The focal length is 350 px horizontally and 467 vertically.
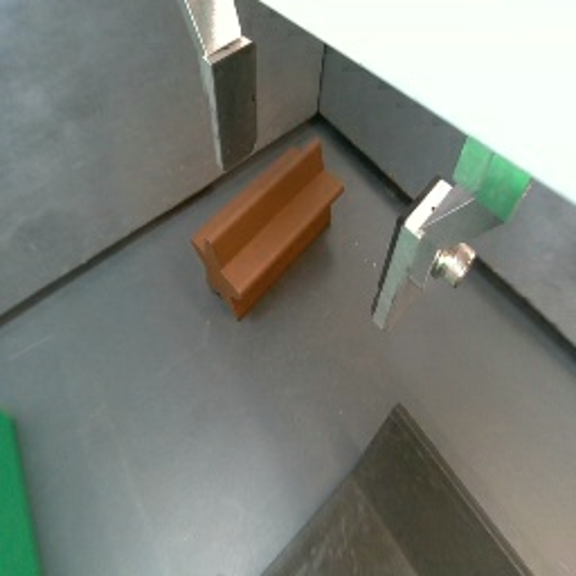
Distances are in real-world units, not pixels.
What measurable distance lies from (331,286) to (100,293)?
0.172 metres

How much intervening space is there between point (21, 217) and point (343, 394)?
24.1 centimetres

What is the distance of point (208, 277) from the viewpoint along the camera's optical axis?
25.0 centimetres

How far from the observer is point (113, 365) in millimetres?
234

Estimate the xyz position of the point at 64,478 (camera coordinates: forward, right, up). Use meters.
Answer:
(0.202, -0.126, -0.082)

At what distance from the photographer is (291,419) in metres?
0.213

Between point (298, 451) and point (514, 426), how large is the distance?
0.128 metres

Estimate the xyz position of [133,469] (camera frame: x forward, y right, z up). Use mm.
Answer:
(203, -85, -78)

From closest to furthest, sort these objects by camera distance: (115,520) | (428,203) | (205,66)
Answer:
1. (428,203)
2. (205,66)
3. (115,520)

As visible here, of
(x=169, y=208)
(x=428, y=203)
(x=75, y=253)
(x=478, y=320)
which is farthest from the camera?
(x=169, y=208)

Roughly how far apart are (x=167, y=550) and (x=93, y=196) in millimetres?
194

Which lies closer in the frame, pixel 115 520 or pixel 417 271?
pixel 417 271

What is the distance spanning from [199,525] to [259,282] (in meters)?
0.117

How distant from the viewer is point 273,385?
0.223m

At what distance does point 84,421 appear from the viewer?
8.55 inches

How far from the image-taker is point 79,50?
254 millimetres

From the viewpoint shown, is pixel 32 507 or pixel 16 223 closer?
pixel 32 507

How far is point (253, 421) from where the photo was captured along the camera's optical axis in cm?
21.3

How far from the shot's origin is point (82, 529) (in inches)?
7.47

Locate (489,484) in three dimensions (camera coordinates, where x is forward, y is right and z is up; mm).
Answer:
(192, 114, -80)

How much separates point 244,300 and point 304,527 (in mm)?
111

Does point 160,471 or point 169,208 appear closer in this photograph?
point 160,471

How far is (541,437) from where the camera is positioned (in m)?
0.202
